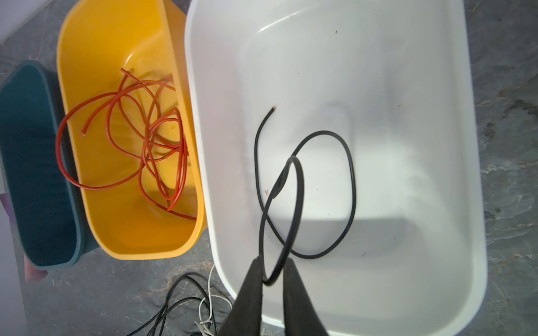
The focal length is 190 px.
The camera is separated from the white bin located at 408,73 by 5 in.
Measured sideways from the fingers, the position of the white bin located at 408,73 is 4 in right.
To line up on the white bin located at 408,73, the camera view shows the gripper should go up.
